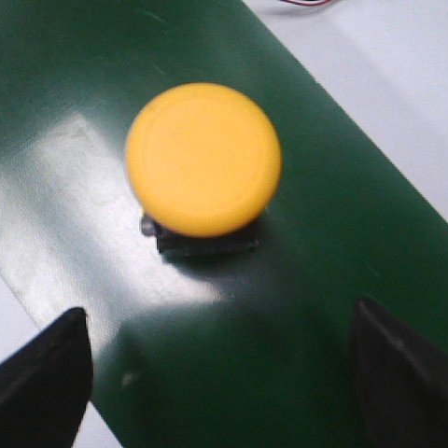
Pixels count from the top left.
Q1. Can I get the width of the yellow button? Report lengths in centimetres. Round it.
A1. 4

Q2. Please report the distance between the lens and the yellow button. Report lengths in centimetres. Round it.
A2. 11

